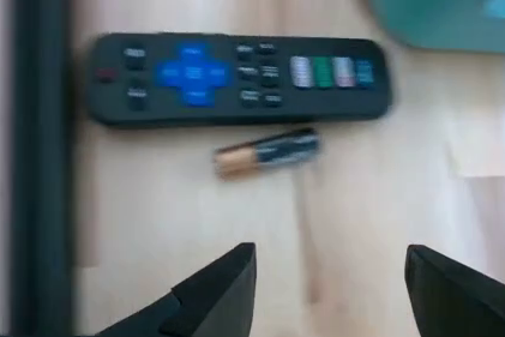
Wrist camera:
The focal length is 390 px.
Input: How wide does the hand have to open to take the black remote seen at (169, 78), in cm? No need to be exact. Answer in a sentence.
Output: Side to side, the width of the black remote seen at (169, 78) is about 4cm.
Input: How long is the Duracell battery seen at (287, 149), measured along its longest visible side, in cm? No need to be exact. Answer in a sentence.
Output: Based on the photo, the length of the Duracell battery seen at (287, 149) is estimated at 5cm.
Input: how long is the thing, the black remote seen at (169, 78)
(Unit: cm) No need to be exact. Answer in a sentence.
Output: Lengthwise, the black remote seen at (169, 78) comes in at around 13cm.
Input: i need the depth for the Duracell battery seen at (287, 149)
(Unit: cm) No need to be exact. Answer in a sentence.
Output: The Duracell battery seen at (287, 149) appears at a camera distance of 18cm.
